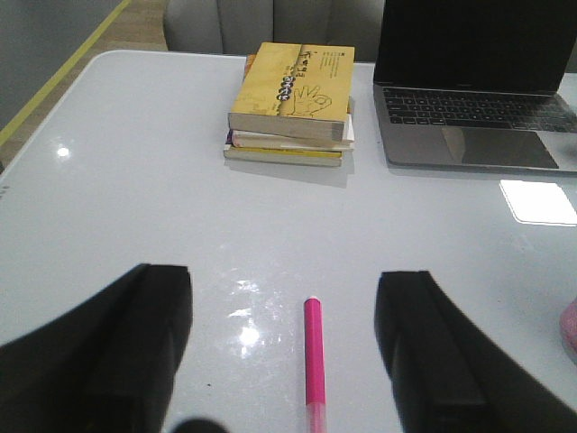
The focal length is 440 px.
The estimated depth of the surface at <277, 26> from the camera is 1.05 meters.
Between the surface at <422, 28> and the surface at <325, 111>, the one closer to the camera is the surface at <325, 111>.
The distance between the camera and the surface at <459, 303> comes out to 0.43 meters.
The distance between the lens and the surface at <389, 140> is 0.61 meters.
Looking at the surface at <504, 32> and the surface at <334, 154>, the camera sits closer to the surface at <334, 154>.
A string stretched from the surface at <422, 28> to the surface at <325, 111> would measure 0.25 meters.
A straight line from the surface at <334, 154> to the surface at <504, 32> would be 0.35 meters long.
